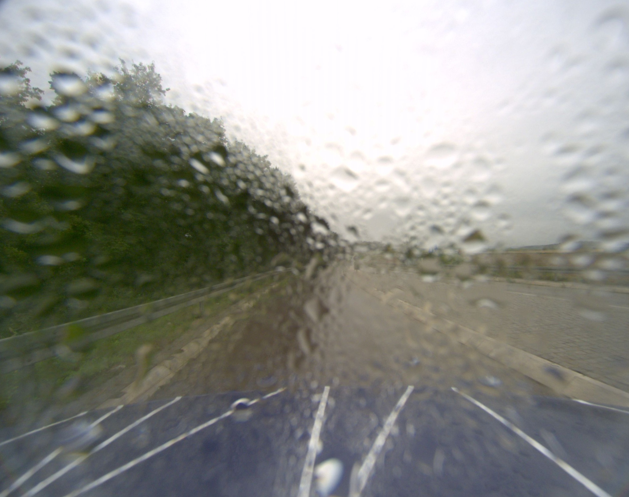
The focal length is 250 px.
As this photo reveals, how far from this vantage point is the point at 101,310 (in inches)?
300

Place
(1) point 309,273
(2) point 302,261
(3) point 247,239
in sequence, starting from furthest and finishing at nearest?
(2) point 302,261 → (1) point 309,273 → (3) point 247,239

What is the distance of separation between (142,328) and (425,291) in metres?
8.98

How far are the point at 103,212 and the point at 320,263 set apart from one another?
39.7m

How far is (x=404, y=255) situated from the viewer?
3882 cm

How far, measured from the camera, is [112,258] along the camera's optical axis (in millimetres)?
10528

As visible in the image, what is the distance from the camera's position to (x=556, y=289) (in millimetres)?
10444

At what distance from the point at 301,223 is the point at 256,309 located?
27.6 meters

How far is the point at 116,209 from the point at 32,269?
16.3 ft

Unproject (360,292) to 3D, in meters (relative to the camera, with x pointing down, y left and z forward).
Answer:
(2.06, -2.17, 11.35)

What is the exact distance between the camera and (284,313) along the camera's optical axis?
7.71 meters

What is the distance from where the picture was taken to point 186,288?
41.9 feet

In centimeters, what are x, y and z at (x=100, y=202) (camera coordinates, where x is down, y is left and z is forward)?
(-187, 885, 1093)

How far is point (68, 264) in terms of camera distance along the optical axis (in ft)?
23.5

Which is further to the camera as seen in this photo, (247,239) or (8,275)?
(247,239)

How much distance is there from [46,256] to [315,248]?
5153cm

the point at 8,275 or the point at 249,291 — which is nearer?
the point at 8,275

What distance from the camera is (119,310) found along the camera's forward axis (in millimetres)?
8226

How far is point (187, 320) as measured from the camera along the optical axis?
606 cm

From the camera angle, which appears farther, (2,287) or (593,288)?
(593,288)

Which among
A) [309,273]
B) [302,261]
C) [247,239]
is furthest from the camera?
[302,261]

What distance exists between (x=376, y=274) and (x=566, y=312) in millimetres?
14202

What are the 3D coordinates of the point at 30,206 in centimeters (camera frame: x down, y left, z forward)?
(-129, 890, 841)
